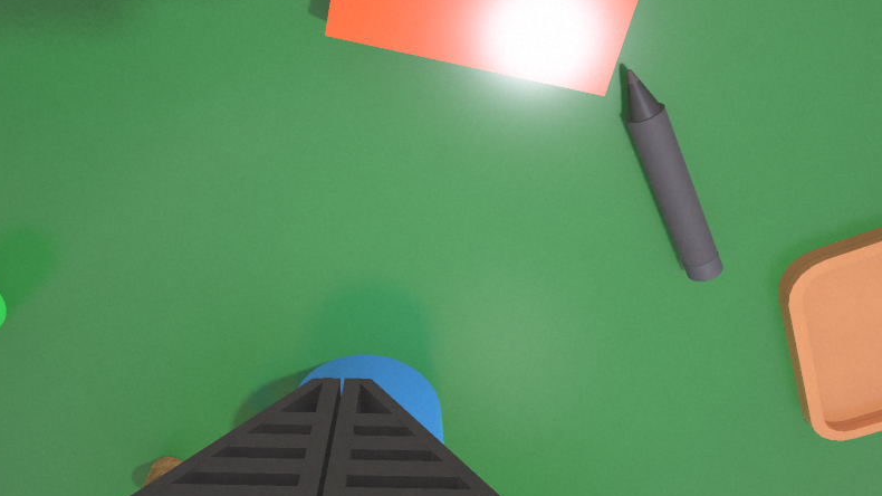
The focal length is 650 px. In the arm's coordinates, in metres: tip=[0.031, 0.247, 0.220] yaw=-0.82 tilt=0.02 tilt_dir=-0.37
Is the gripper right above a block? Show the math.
Block: at (492, 17)
Going straight down, the gripper lands at: (385, 72)
Error right in the picture ≈ 0.044 m
Error up in the picture ≈ 0.029 m
Picture right, in the arm's axes = (cos(yaw), sin(yaw)) = (cos(-0.82), sin(-0.82)) = (0.682, -0.731)
Picture up, in the arm's axes = (-sin(yaw), cos(yaw)) = (0.731, 0.682)
Move = error right × picture right + error up × picture up = 0.044 × (0.682, -0.731) + 0.029 × (0.731, 0.682) = (0.051, -0.012) m
Goal = tip + move = (0.031, 0.247) + (0.051, -0.012) = (0.082, 0.235) m
Length of the move = √(0.051² + (-0.012)²) = 0.052 m
Lined up (within 0.02 m)? 0.052 ≥ 0.02, so no
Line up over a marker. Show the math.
Marker: at (671, 182)
Going straight down, the gripper lands at: (385, 72)
Error right in the picture ≈ 0.135 m
Error up in the picture ≈ -0.046 m
Picture right, in the arm's axes = (cos(yaw), sin(yaw)) = (cos(-0.82), sin(-0.82)) = (0.682, -0.731)
Picture up, in the arm's axes = (-sin(yaw), cos(yaw)) = (0.731, 0.682)
Move = error right × picture right + error up × picture up = 0.135 × (0.682, -0.731) + (-0.046) × (0.731, 0.682) = (0.058, -0.130) m
Goal = tip + move = (0.031, 0.247) + (0.058, -0.130) = (0.089, 0.117) m
Length of the move = √(0.058² + (-0.130)²) = 0.142 m
Already lined up (within 0.02 m)? 0.142 ≥ 0.02, so no
